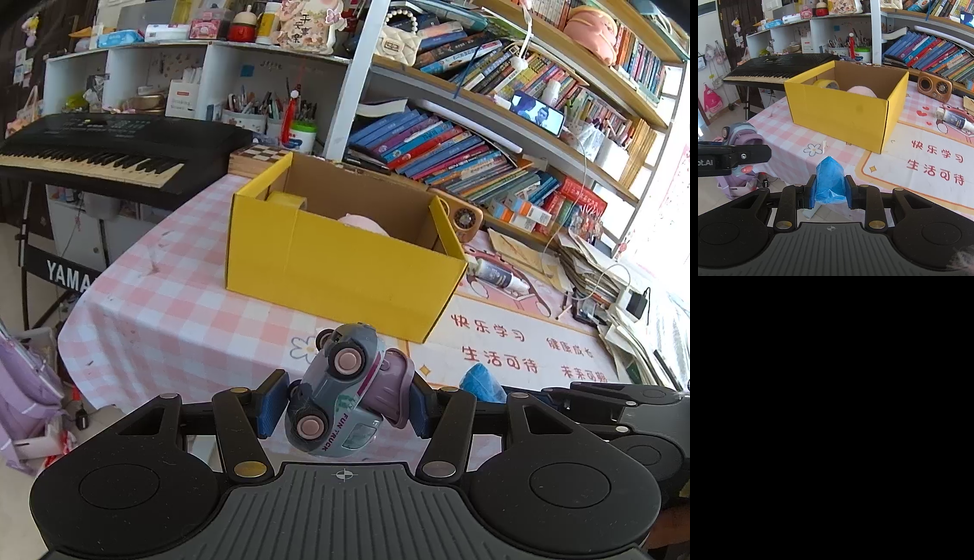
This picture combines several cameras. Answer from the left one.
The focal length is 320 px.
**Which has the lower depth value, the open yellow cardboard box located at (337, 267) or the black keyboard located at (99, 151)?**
open yellow cardboard box

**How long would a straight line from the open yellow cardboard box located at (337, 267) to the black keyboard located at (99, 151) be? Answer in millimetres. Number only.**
693

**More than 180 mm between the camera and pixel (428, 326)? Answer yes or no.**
yes

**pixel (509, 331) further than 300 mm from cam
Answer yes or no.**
yes

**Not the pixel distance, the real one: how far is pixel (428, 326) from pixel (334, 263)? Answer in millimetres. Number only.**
129

